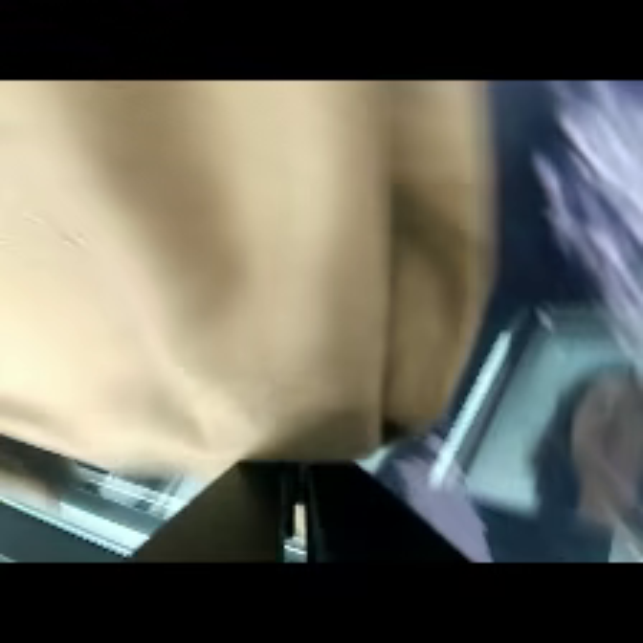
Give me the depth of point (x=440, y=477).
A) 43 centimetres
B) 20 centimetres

B

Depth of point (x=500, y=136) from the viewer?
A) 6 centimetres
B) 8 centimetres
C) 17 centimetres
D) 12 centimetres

D

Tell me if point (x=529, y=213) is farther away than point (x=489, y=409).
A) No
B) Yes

A

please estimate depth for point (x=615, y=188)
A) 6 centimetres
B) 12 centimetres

B

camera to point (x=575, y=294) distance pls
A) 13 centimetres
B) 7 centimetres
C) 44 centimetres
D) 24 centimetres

A

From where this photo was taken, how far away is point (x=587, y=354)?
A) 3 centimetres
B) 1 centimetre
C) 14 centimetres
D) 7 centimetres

C

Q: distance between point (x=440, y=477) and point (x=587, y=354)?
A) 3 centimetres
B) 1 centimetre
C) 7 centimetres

C

